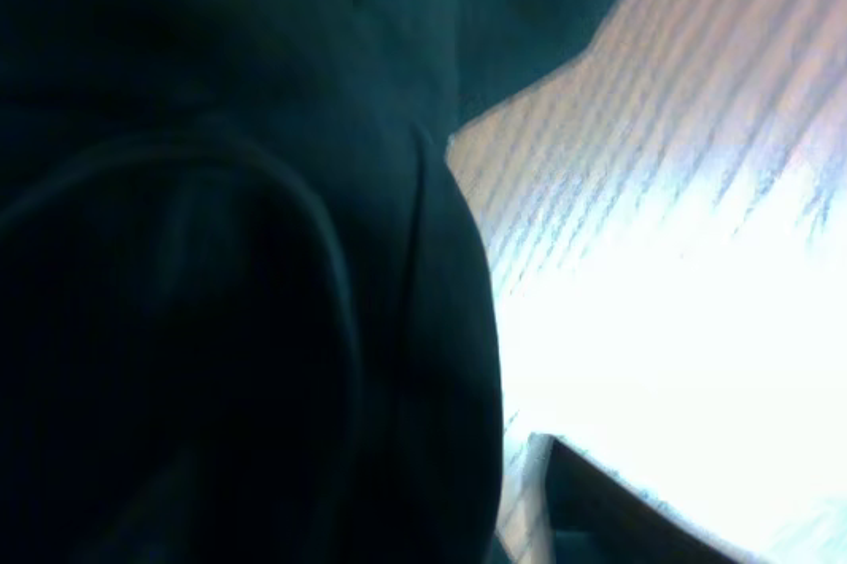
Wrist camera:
distance from fingertips to the black garment at (170, 339)?

4.6 centimetres

